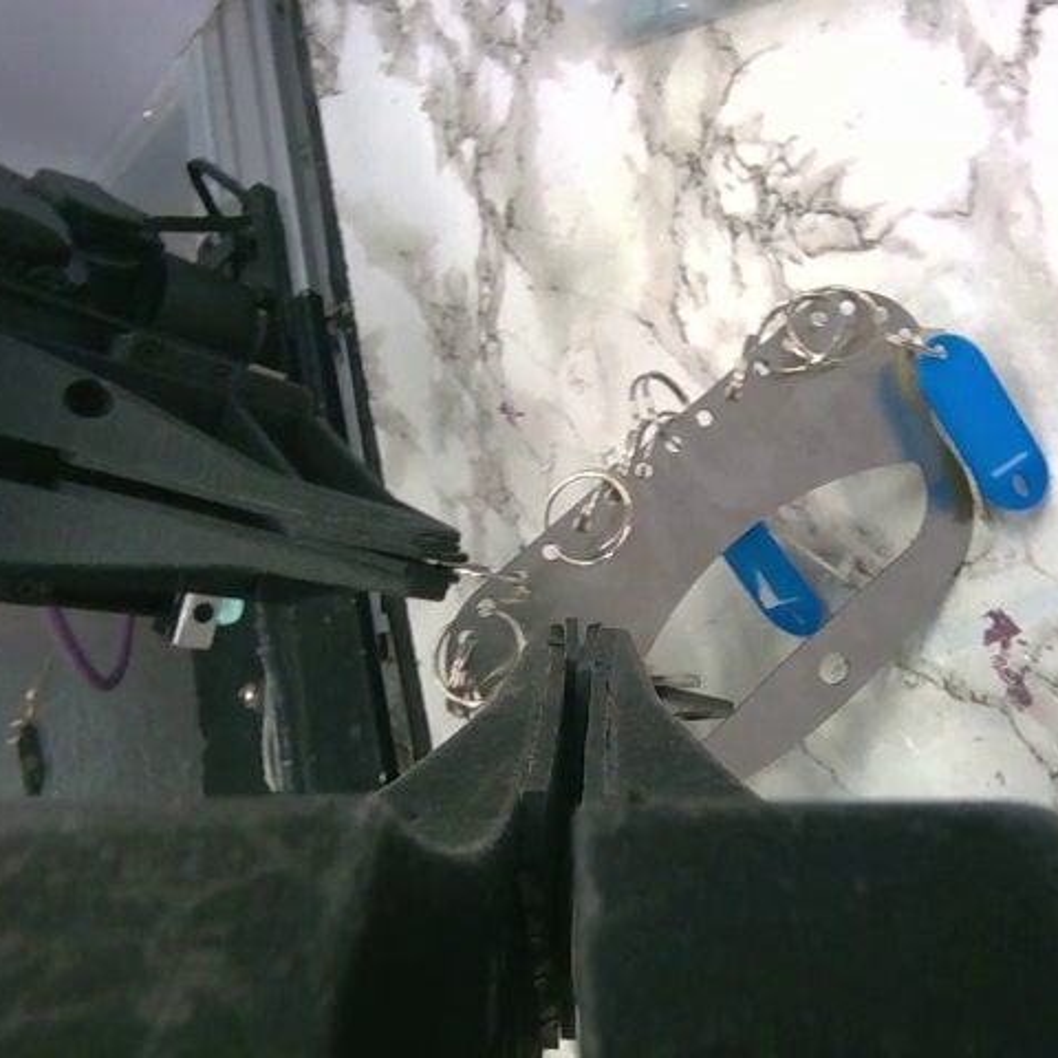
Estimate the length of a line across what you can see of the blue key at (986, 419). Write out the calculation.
Physical span ≈ 1.8 cm
Edge pixels: (950, 442), (1012, 404)
Span in the image = √((1012 − 950)² + (442 − 404)²) = 73 px
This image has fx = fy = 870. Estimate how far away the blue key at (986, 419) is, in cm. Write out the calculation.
Depth = focal length × physical span / span in the image = 870 × 1.8 / 73 = 21.5 cm
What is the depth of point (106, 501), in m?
0.18
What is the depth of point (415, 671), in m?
0.35
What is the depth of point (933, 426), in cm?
21.9
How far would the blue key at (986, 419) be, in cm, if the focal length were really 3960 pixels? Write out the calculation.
Depth = focal length × physical span / span in the image = 3960 × 1.8 / 73 = 97.6 cm
